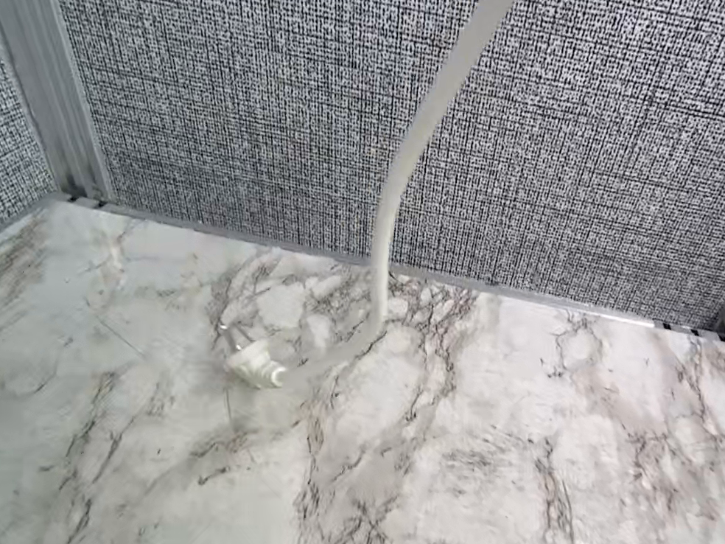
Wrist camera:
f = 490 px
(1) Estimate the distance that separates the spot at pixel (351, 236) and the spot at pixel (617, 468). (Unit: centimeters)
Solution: 34.7 cm.
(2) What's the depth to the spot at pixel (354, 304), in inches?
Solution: 17.0 in.
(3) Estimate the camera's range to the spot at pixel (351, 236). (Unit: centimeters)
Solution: 55.8 cm.
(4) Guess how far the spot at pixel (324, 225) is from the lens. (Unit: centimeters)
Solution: 56.1 cm.
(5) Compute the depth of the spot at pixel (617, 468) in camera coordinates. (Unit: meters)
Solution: 0.315 m.
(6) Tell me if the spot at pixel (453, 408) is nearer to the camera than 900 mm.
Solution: Yes.
